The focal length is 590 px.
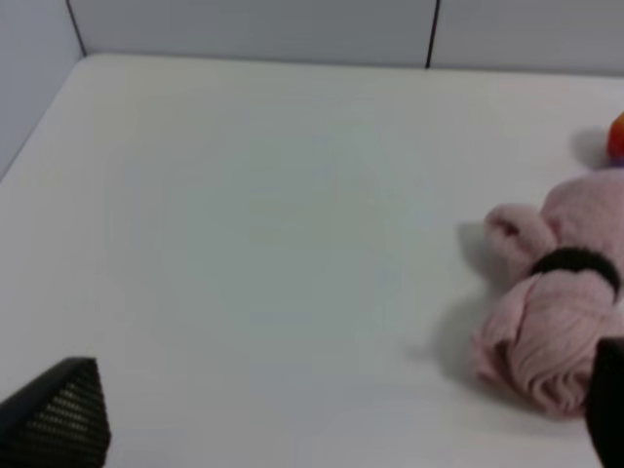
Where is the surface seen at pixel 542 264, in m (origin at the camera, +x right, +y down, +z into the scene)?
(0.162, 0.025, 0.417)

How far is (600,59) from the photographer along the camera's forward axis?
2.168 feet

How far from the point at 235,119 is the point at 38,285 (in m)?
0.253

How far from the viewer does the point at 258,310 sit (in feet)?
1.468

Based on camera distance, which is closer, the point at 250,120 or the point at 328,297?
the point at 328,297

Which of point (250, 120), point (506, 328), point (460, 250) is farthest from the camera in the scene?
point (250, 120)

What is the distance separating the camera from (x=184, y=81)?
0.664 metres

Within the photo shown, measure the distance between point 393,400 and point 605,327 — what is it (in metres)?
0.139

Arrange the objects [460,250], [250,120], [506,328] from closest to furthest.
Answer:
1. [506,328]
2. [460,250]
3. [250,120]

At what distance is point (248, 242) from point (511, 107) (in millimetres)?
320

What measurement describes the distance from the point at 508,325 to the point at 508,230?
9.8 centimetres

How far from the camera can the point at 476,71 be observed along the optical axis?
26.39 inches

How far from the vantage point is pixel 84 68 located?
685 mm

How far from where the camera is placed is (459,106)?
2.044ft

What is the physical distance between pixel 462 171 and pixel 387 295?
165 mm

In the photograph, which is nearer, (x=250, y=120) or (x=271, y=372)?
(x=271, y=372)

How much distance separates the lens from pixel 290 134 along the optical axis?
0.596 m

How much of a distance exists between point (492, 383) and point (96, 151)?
1.365ft

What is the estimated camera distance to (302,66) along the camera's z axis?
0.683m

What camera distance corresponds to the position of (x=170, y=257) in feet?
1.589

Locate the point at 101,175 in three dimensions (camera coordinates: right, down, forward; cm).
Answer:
(-19.4, -5.0, 55.5)

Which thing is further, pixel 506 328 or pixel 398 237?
pixel 398 237

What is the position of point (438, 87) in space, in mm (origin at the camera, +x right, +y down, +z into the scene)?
(139, -155, 650)
